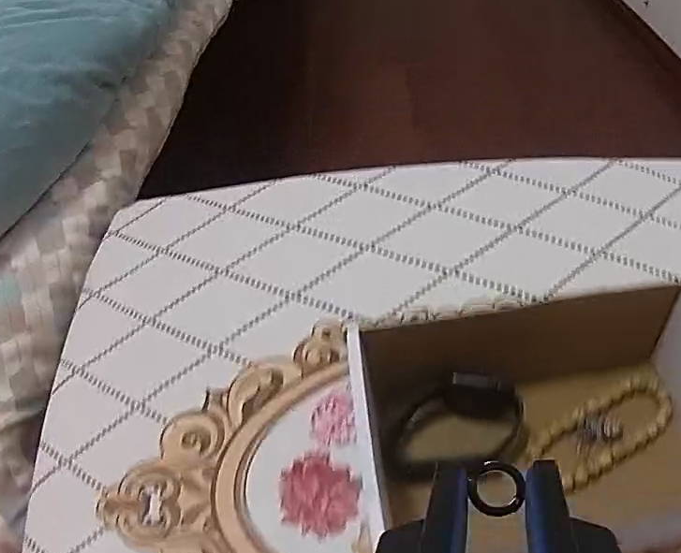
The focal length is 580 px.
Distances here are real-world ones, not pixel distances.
Quick check: how far is the point at <377, 257> from the point at <63, 155>?
0.32 meters
Give the depth of the point at <202, 459> relative to the camera.
0.31 meters
What's the depth of the point at <302, 391> in this frame?
0.33 meters
Which is at a greater distance from the camera, the point at <63, 155> or the point at <269, 150>?
the point at <269, 150>
